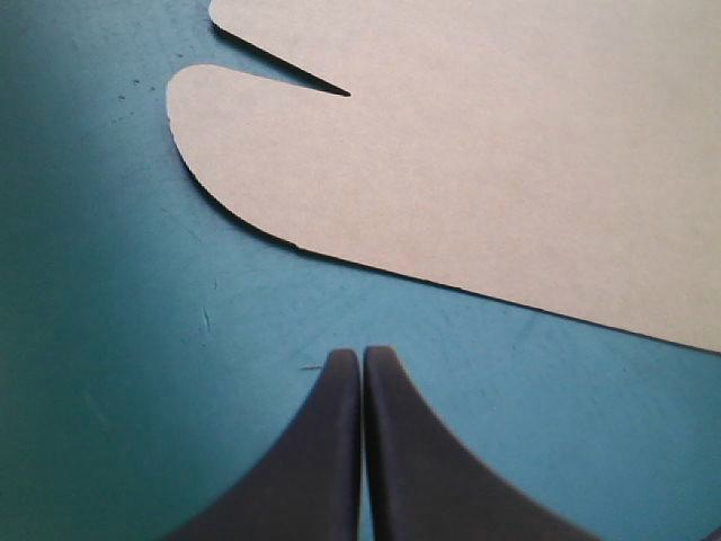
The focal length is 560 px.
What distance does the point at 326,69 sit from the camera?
0.32m

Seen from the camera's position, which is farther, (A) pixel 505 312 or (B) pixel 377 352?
(A) pixel 505 312

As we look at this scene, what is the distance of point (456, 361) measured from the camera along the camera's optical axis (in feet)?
0.80

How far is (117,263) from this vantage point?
0.25m

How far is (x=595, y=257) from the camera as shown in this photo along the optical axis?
27.5cm

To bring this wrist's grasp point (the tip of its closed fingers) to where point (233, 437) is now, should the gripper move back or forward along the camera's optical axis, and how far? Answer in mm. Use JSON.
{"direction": "forward", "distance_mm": 103}

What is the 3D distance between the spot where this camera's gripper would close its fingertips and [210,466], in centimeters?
12.7

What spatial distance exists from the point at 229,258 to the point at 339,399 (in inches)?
6.95

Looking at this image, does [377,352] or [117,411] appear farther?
[117,411]

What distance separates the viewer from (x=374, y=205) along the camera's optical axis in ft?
0.92

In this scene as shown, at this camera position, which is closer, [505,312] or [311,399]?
[311,399]

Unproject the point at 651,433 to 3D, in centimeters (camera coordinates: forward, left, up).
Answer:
(23.8, -12.5, -8.1)

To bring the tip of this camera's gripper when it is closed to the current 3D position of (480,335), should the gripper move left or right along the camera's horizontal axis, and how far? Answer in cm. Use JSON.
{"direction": "right", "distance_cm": 5.4}

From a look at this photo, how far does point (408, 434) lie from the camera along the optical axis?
0.08 metres

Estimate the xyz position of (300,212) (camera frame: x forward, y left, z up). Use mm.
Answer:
(274, 28, 15)

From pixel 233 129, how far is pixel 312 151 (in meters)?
0.04

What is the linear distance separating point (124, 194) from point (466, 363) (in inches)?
7.08

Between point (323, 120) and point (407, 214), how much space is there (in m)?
0.07

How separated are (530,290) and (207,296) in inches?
5.88

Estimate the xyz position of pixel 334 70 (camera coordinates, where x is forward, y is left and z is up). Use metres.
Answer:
(0.320, 0.013, 0.099)

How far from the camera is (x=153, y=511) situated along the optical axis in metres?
0.21

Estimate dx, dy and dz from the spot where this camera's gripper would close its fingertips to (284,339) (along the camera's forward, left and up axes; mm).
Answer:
(124, 33, -11)

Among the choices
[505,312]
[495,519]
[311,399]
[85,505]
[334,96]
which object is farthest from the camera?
[334,96]

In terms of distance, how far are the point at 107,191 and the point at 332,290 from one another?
4.72 inches

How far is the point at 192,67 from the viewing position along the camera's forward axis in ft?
1.02

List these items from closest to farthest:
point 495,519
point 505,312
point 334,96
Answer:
point 495,519 < point 505,312 < point 334,96

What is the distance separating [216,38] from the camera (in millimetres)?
324
